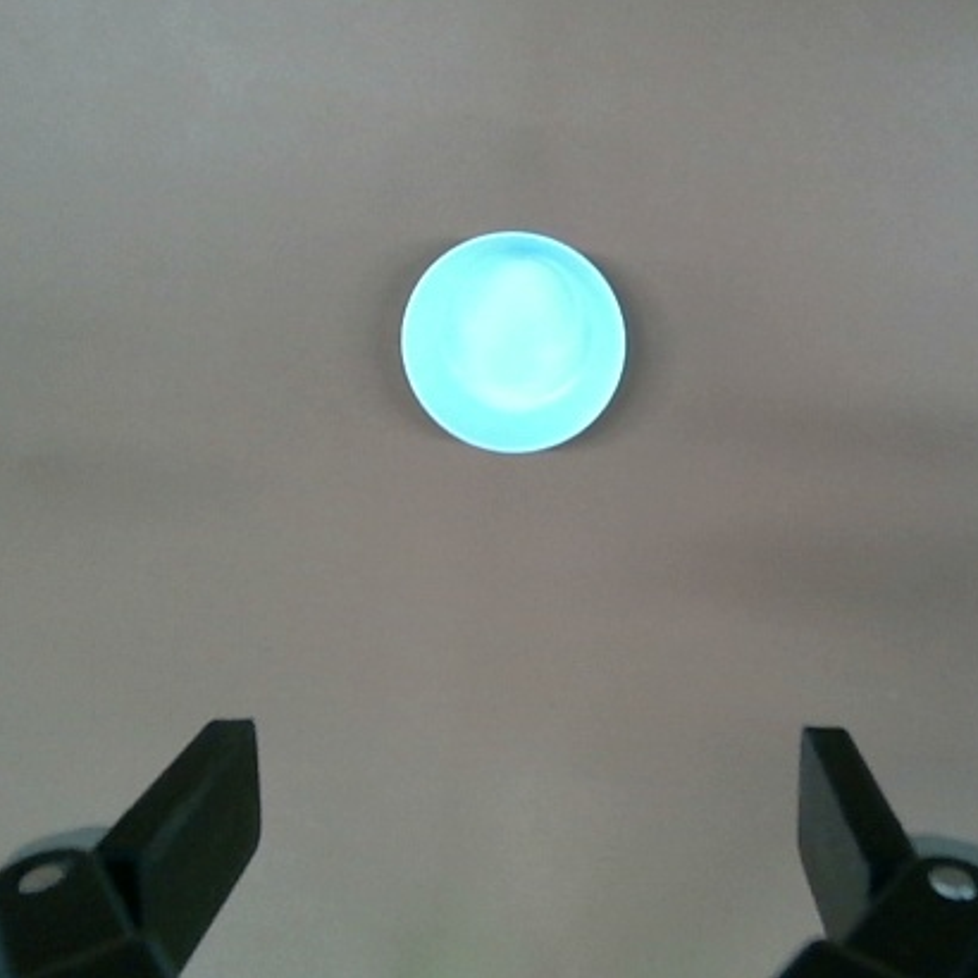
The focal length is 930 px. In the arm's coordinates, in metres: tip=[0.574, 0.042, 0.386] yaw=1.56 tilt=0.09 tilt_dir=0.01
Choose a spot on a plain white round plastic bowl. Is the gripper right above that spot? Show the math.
Plain white round plastic bowl: at (514, 342)
Spot straight below the gripper: (570, 379)
Offset right in the image ≈ -0.032 m
Offset up in the image ≈ 0.021 m
Image right, in the arm's axes = (cos(yaw), sin(yaw)) = (cos(1.56), sin(1.56)) = (0.011, 1.000)
Image up, in the arm's axes = (-sin(yaw), cos(yaw)) = (-1.000, 0.011)
Move = offset right · image right + offset up · image up = -0.032 · (0.011, 1.000) + 0.021 · (-1.000, 0.011) = (-0.021, -0.032) m
Goal = tip + move = (0.574, 0.042) + (-0.021, -0.032) = (0.553, 0.010) m
Length of the move = √((-0.021)² + (-0.032)²) = 0.038 m
Lined up (within 0.02 m)? 0.038 ≥ 0.02, so no
